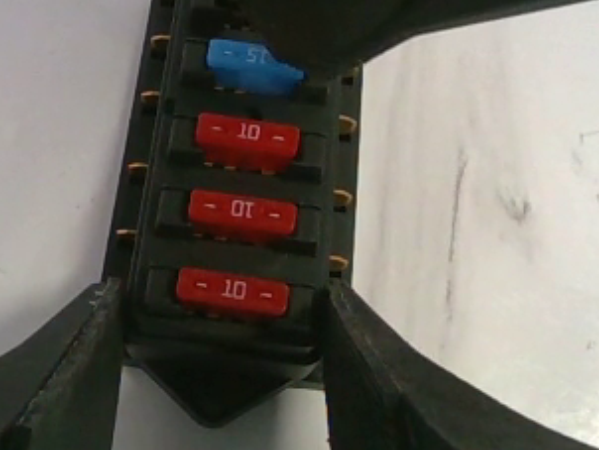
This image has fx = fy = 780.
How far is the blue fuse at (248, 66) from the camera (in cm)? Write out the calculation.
Real size ≈ 1.9 cm
Edges: (207, 58), (304, 78)
Size in the image = √((304 - 207)² + (78 - 58)²) = 99 px
Distance from the camera = focal length · real size / size in the image = 780 · 1.9 / 99 = 15.0 cm
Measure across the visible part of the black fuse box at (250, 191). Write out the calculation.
Real size ≈ 4.8 cm
Edges: (123, 169), (354, 209)
Size in the image = √((354 - 123)² + (209 - 169)²) = 234 px
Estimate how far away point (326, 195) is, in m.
0.148
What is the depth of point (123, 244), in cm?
15.7
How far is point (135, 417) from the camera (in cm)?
15.8
